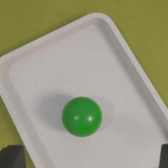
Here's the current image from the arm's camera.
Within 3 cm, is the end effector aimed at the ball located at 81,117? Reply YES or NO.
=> YES
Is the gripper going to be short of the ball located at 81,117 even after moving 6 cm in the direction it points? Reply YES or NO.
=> YES
